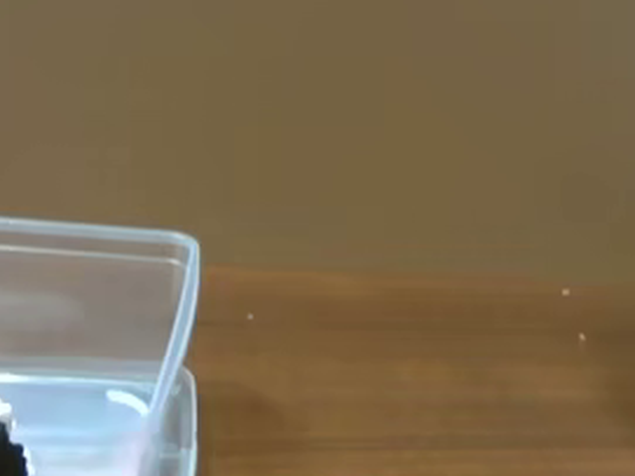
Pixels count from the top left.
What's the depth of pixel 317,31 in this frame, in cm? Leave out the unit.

58.3

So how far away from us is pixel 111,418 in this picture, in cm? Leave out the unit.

44.8

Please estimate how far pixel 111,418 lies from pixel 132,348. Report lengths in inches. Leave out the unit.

1.7

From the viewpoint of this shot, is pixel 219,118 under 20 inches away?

No.

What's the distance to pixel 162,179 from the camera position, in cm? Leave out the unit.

62.3

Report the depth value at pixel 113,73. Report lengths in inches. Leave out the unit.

23.1

